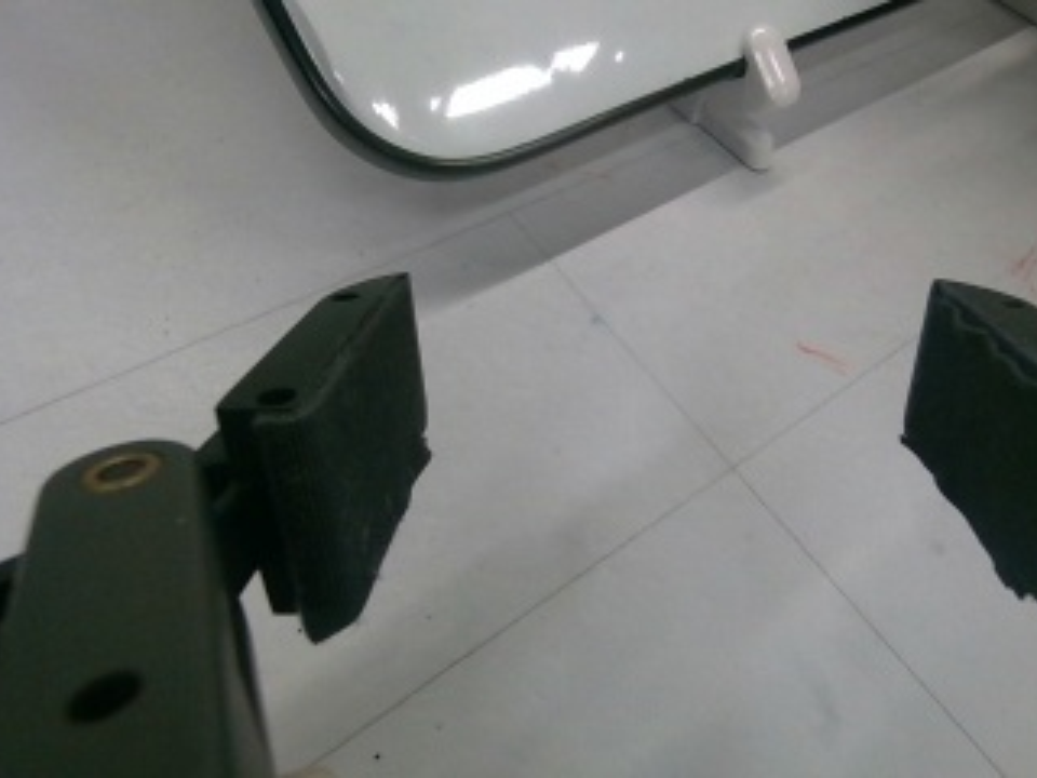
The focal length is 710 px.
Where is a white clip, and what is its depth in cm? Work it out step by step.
Location: (727, 108)
Endpoints: (717, 139), (796, 67)
Size in pixels = sqrt((796 - 717)^2 + (139 - 67)^2) = 107 px
Physical size ≈ 3.2 cm
Depth = focal length * physical size / size in pixels = 710 * 3.2 / 107 = 21.2 cm
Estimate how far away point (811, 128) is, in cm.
23.3
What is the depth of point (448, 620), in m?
0.133
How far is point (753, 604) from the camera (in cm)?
14.3
